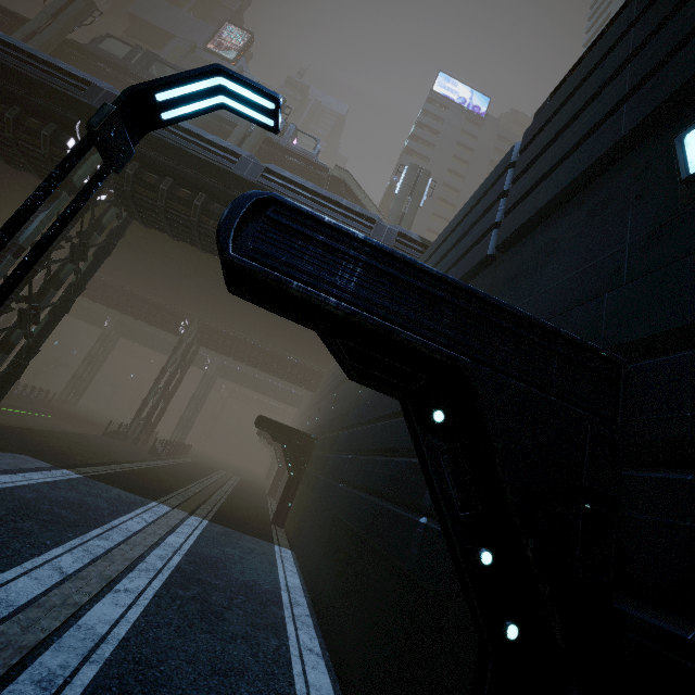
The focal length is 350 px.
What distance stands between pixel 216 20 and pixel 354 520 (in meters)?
95.4

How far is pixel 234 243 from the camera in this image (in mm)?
2561

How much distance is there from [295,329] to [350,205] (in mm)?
12815

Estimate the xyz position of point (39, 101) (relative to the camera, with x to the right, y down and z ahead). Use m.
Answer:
(-11.45, -9.15, 12.92)

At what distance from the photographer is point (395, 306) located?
2717mm

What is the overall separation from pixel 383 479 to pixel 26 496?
944 centimetres

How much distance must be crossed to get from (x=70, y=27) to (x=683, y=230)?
1635 inches

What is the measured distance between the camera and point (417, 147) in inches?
2050

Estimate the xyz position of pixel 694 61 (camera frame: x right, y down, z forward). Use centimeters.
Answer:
(387, -319, 388)

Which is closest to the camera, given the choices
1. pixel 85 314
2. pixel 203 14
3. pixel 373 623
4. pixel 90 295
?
pixel 373 623

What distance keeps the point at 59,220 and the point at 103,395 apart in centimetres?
7410

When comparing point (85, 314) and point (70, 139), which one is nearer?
point (70, 139)

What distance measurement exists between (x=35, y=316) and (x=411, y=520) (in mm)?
15072

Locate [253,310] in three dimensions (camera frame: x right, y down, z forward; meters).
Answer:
(-6.87, -2.74, 25.42)

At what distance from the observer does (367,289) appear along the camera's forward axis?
8.82ft

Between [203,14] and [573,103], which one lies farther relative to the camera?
[203,14]

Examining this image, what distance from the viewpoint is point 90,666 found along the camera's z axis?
444 cm

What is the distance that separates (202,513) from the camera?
14.8 metres

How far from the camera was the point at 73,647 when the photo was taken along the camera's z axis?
464cm

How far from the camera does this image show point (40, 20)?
2620cm

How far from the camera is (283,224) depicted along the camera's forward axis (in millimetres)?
2680

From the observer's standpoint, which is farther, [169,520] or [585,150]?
[169,520]

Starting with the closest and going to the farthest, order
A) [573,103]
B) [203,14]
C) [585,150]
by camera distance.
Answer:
[585,150]
[573,103]
[203,14]
